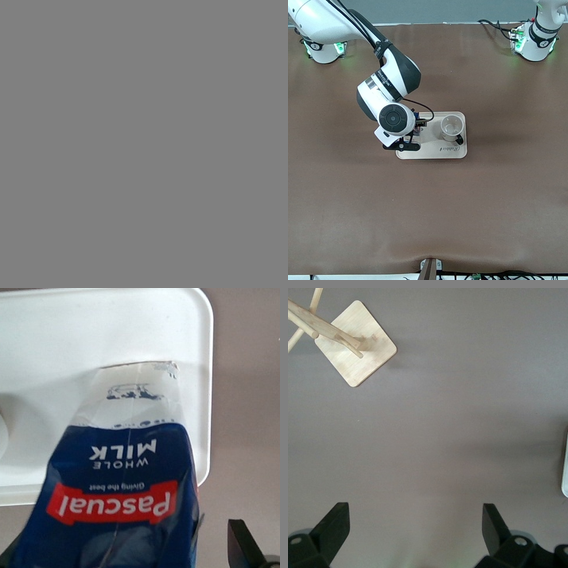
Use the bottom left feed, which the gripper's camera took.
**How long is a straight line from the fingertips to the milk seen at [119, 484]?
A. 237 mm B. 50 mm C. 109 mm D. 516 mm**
B

